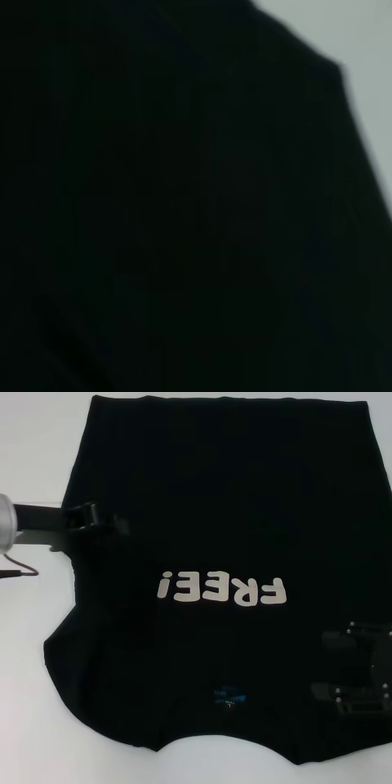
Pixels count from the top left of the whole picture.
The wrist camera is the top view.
Looking at this photo, what's the depth of the surface at (303, 280)?
Options: 0.231 m | 0.470 m | 0.671 m | 0.330 m
0.470 m

Looking at this photo, what's the depth of the shirt near (47, 190)?
Options: 0.349 m | 0.693 m
0.349 m

Looking at this photo, what's the depth of the surface at (104, 88)?
Options: 2.107 m | 1.234 m | 0.423 m | 0.723 m
0.423 m

Looking at this photo, what's the depth of the surface at (79, 82)?
Options: 2.705 m | 1.442 m | 0.410 m | 0.769 m
0.410 m

Looking at this photo, what's the depth of the surface at (87, 327)?
Options: 0.671 m | 0.322 m
0.322 m

Looking at this photo, what's the depth of the surface at (155, 319)?
Options: 0.207 m | 0.356 m
0.356 m

